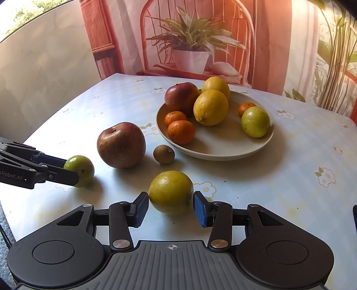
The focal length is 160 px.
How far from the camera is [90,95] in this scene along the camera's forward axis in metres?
0.466

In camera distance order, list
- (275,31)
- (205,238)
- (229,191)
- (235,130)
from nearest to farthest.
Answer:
(205,238)
(229,191)
(235,130)
(275,31)

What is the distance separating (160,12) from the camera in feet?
1.332

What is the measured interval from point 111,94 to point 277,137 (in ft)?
1.403

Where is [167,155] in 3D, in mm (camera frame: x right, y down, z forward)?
(-5, -1, 217)

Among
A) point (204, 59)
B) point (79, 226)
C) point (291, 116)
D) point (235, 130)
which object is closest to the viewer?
point (79, 226)

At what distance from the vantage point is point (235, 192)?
0.615ft

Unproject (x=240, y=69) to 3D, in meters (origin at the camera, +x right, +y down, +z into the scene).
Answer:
(0.222, -0.272, 0.444)

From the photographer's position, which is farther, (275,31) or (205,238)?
(275,31)

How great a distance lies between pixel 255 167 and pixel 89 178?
225 millimetres

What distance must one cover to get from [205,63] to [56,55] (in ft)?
2.836

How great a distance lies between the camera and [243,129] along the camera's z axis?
237 mm

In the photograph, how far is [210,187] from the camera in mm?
197

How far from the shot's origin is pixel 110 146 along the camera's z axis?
0.195 m

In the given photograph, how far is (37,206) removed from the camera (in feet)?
0.657

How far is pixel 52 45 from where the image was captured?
0.621 m

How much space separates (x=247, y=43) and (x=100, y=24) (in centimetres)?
60.2

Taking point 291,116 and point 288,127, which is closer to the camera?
point 288,127

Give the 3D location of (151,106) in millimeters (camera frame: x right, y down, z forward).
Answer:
(-41, -106, 349)

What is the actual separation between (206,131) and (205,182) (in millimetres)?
96

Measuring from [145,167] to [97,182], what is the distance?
74 millimetres

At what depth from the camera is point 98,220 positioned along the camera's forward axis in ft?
0.275

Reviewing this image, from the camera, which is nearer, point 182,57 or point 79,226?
point 79,226
